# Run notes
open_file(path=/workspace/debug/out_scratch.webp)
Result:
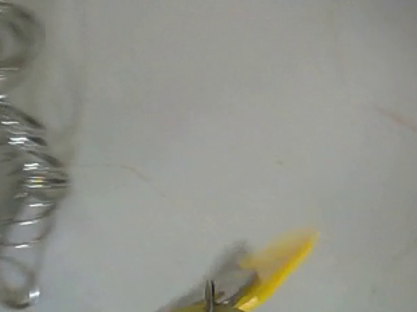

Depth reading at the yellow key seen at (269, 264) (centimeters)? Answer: Approximately 18.1 centimeters.
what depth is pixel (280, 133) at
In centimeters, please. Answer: Approximately 18.4 centimeters.
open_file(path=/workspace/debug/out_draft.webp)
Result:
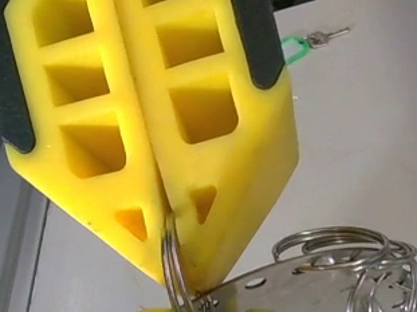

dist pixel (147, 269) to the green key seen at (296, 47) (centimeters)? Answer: Approximately 33.5 centimeters.
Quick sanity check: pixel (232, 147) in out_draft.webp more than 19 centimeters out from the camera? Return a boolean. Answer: False
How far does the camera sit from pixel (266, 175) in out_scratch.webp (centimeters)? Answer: Approximately 18.4 centimeters.
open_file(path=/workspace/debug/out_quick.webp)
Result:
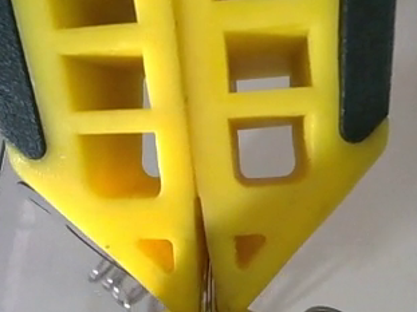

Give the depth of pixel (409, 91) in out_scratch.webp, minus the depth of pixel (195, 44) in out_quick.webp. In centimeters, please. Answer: 11.0 centimeters.
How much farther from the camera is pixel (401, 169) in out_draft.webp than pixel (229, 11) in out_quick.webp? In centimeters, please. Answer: 26.1 centimeters.
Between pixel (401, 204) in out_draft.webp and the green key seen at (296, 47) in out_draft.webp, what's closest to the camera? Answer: Pixel (401, 204) in out_draft.webp.
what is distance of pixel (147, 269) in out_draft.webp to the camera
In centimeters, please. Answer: Approximately 8.9 centimeters.
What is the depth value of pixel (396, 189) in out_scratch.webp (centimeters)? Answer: Approximately 17.5 centimeters.
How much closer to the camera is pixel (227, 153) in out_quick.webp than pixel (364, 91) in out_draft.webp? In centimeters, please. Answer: 29.5 centimeters.
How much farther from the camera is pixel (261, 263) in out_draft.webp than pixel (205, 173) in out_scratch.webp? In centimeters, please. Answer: 11.0 centimeters.
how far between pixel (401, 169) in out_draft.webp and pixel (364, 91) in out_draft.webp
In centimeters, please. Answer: Approximately 6.8 centimeters.
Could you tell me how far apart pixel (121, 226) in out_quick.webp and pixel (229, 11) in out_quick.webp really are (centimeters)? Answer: Approximately 3.4 centimeters.
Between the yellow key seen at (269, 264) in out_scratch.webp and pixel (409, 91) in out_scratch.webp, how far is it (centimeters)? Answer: Approximately 7.5 centimeters.
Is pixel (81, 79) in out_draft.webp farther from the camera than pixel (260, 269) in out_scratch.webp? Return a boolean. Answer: False
